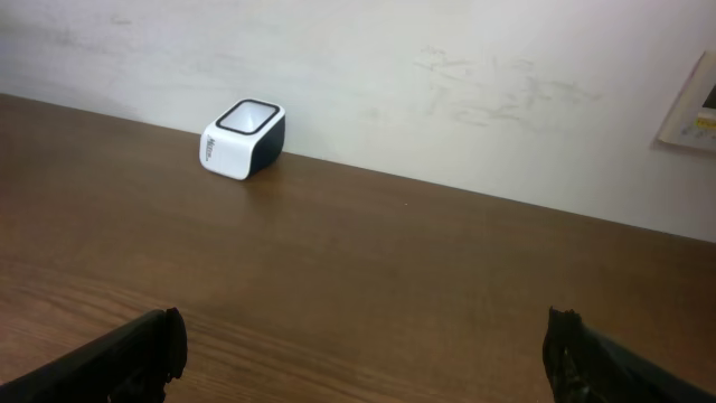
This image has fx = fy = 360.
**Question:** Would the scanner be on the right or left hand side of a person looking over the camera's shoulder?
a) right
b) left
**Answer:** b)

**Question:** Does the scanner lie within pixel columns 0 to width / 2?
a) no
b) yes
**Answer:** b)

